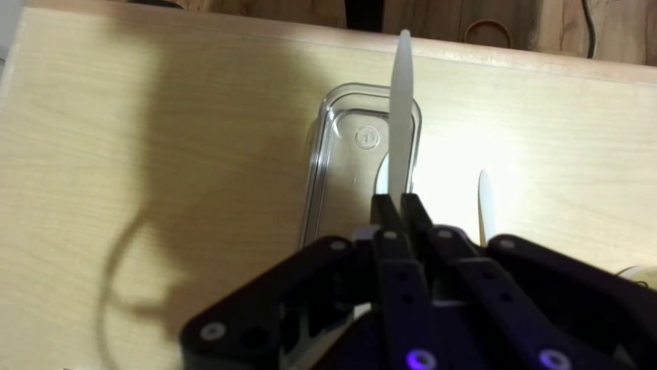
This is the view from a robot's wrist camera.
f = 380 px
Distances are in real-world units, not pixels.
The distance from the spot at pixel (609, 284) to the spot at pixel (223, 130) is 13 inches.
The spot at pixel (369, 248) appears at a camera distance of 5 inches.
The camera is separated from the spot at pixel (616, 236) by 13 inches.
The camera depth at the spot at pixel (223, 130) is 14 inches.
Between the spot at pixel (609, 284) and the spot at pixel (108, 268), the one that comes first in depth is the spot at pixel (609, 284).
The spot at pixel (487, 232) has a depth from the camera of 13 inches.
